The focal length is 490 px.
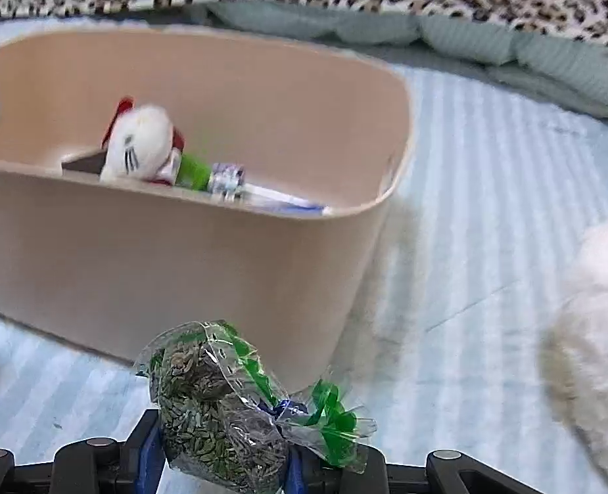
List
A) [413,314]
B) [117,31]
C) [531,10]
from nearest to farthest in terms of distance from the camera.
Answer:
[413,314] < [117,31] < [531,10]

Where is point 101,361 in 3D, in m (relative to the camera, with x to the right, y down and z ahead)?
(-0.103, 0.058, 0.230)

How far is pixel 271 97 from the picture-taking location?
0.33 metres

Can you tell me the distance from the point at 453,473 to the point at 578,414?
0.19 m

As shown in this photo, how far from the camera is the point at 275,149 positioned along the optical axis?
349 mm

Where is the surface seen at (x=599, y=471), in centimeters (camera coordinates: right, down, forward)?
(16.9, 11.3, 21.4)

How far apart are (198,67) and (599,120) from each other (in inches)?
23.61

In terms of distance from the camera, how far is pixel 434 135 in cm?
47.0

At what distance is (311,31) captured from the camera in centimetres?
67.3

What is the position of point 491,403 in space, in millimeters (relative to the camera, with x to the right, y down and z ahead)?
(103, 79, 241)

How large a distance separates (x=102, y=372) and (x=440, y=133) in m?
0.39

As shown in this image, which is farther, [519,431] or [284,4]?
[284,4]

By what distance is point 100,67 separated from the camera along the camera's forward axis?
1.119 feet

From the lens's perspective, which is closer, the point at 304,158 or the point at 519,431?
the point at 519,431

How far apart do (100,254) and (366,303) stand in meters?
0.16

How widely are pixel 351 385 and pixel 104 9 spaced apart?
2.245ft

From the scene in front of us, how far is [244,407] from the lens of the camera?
0.10 metres

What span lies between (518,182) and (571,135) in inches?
8.00

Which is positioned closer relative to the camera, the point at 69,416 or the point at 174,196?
the point at 174,196

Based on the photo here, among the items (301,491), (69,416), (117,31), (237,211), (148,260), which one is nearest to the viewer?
(301,491)

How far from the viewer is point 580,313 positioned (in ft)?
0.68

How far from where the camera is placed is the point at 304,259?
0.16m

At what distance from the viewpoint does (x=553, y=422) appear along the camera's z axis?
235 millimetres
